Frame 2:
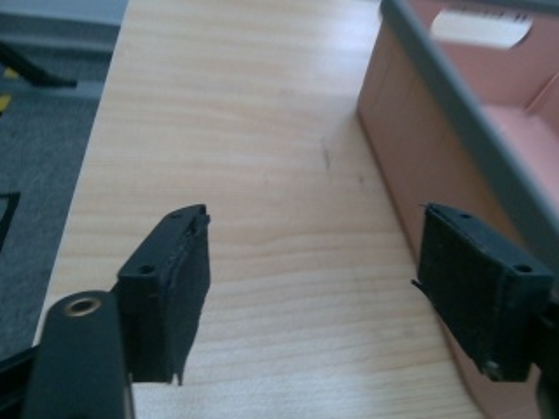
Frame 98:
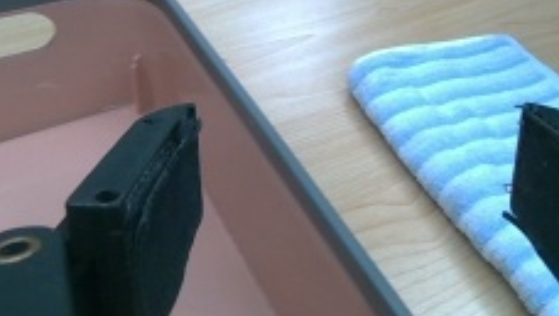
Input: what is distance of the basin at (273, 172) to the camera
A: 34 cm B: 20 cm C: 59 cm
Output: B: 20 cm
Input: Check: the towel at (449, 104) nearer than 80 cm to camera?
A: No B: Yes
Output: B: Yes
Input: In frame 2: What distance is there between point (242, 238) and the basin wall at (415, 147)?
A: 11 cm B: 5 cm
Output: A: 11 cm
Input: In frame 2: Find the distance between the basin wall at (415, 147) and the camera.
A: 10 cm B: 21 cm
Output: B: 21 cm
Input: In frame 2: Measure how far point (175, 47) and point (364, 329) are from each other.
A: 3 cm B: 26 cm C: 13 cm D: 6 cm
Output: B: 26 cm
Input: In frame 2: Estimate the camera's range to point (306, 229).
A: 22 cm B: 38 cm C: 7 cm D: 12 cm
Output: A: 22 cm
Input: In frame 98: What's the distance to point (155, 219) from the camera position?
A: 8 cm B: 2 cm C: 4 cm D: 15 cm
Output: A: 8 cm
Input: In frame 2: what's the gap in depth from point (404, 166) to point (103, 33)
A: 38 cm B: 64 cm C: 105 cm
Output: C: 105 cm
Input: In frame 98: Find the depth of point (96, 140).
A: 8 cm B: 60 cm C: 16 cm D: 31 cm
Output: D: 31 cm
